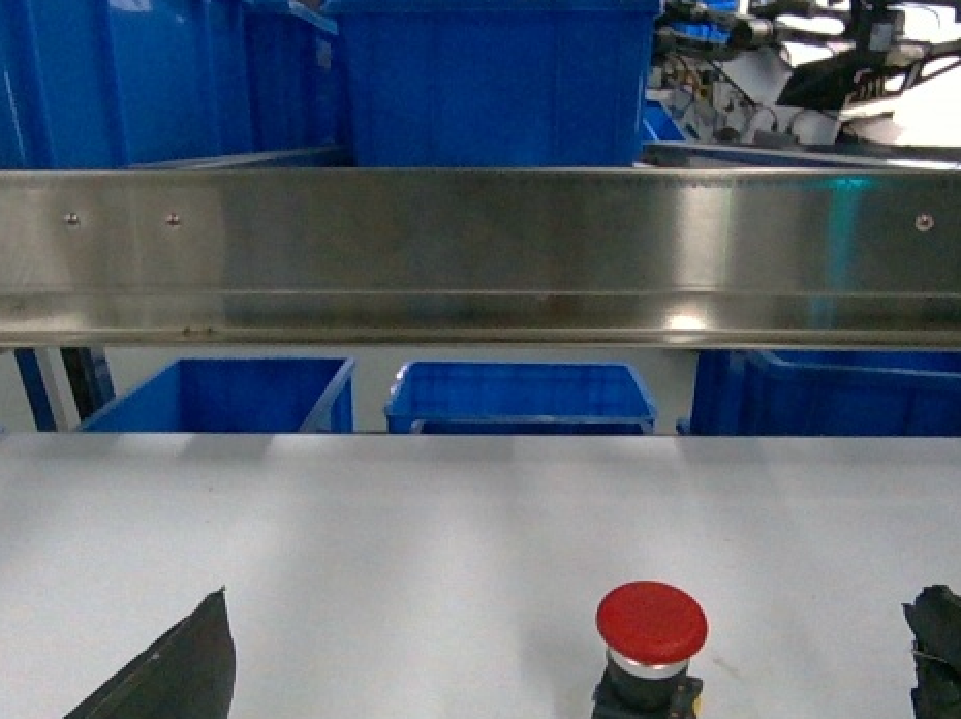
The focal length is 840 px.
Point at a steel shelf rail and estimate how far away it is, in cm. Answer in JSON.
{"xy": [416, 253], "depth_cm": 44.9}
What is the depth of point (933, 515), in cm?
46.7
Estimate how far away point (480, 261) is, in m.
0.450
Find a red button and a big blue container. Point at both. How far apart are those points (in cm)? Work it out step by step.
Red button: at (649, 620), depth ~ 28.6 cm
Big blue container: at (751, 393), depth ~ 83.0 cm
Gap in the image plane ~ 23.8 cm
Depth gap = 83.0 - 28.6 = 54.4 cm
Total distance = sqrt(gap in the image plane**2 + depth gap**2) = sqrt(23.8**2 + 54.4**2) = 59.4 cm
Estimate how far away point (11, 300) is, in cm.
46.6
